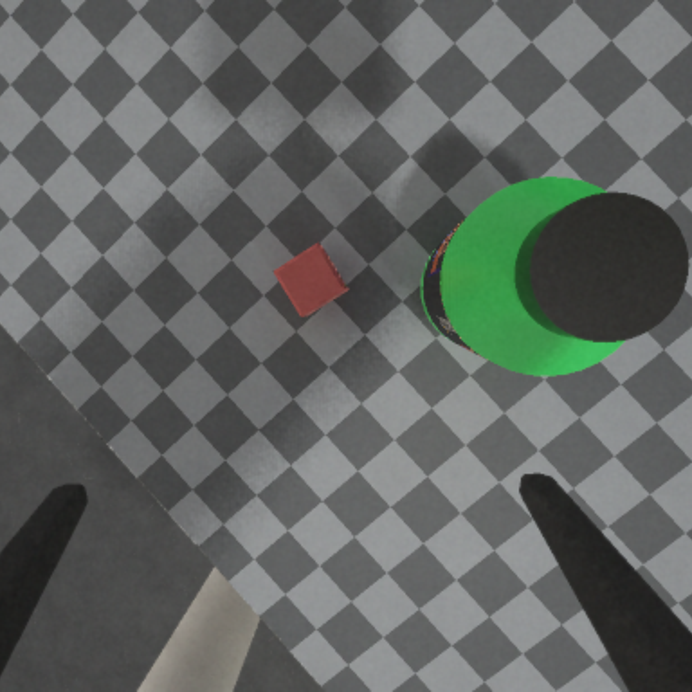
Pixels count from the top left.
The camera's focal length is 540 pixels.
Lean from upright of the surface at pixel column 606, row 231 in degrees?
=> 90
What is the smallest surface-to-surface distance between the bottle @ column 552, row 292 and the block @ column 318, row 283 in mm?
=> 31
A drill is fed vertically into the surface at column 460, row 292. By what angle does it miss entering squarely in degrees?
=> 62
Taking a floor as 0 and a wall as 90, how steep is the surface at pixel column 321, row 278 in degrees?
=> 1
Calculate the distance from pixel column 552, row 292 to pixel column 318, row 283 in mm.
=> 124
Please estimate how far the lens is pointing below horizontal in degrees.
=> 84
